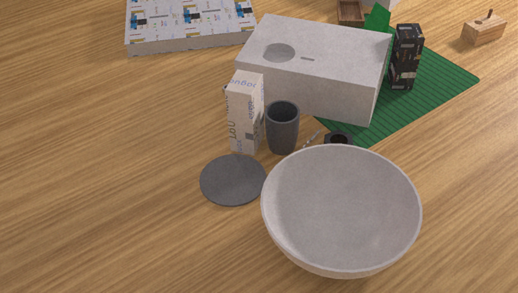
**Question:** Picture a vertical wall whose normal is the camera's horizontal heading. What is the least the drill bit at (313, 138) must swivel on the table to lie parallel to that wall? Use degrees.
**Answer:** 54

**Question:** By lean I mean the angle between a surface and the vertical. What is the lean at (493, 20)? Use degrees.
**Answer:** 89

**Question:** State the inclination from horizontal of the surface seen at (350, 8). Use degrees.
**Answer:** 1

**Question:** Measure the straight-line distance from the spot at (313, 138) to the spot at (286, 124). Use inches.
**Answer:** 3.2

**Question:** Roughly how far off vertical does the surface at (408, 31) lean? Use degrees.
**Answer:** 90

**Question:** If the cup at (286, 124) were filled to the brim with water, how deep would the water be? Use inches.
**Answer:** 2.4

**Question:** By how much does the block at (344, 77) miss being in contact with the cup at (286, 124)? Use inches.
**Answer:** 2.0

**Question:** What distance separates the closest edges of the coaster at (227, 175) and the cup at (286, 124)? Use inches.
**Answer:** 1.1

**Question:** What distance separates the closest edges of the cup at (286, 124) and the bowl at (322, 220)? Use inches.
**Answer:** 2.1

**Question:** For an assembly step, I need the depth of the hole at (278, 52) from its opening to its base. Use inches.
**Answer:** 0.6

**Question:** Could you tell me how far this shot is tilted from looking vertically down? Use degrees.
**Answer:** 44

